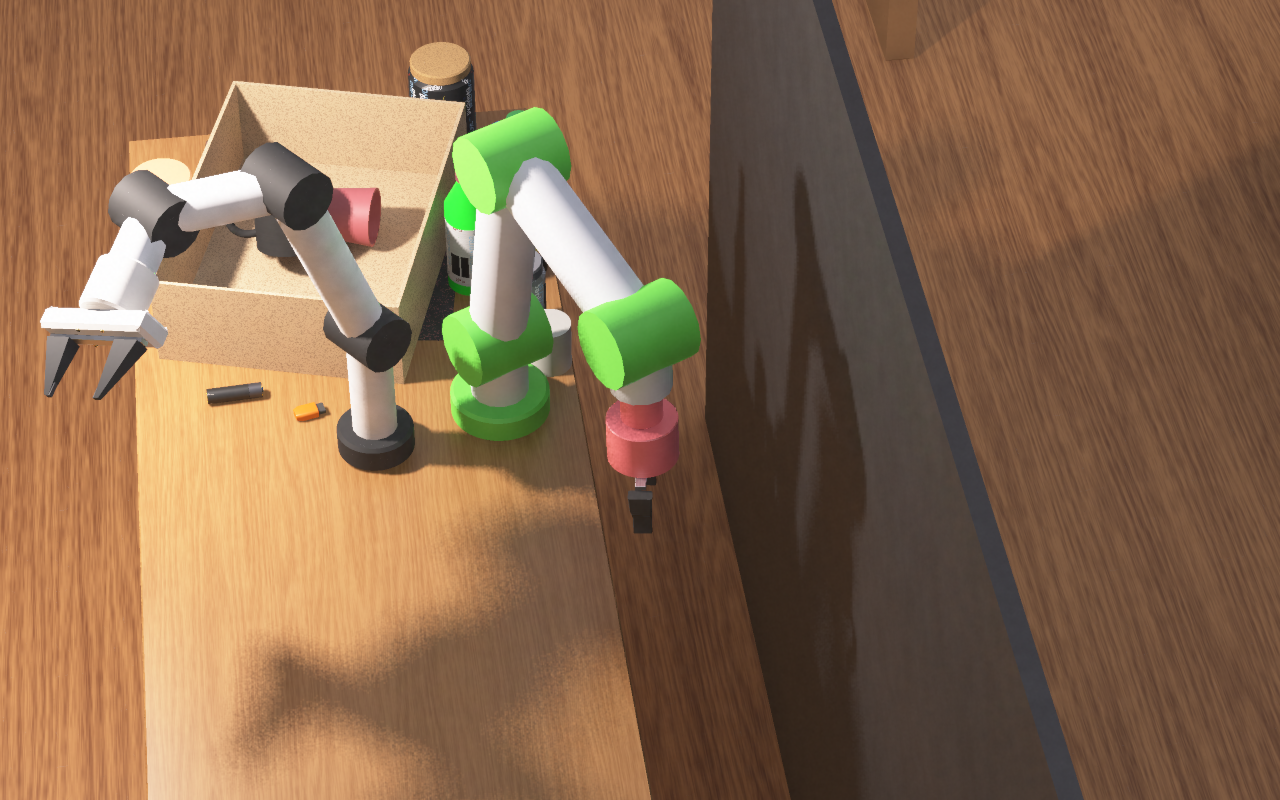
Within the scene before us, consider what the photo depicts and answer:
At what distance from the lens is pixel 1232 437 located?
451.3 cm

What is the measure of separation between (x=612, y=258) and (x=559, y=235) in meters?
0.063

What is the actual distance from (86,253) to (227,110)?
97.7cm

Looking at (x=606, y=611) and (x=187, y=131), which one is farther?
(x=187, y=131)

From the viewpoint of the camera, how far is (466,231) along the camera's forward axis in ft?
12.316

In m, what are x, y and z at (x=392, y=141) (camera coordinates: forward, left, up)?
(3.969, 0.316, 0.330)

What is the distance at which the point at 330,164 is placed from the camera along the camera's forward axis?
4010mm

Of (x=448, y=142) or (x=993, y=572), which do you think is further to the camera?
(x=448, y=142)

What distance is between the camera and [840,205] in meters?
3.216

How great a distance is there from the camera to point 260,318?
12.034ft

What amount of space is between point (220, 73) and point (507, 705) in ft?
6.920

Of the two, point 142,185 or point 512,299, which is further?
point 512,299

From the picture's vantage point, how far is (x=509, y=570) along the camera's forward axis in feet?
11.402

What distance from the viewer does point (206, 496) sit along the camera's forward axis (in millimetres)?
3563

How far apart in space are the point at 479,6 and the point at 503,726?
2.250 m

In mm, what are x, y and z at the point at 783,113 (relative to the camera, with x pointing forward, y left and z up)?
(3538, -163, 326)

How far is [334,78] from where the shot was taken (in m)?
5.156
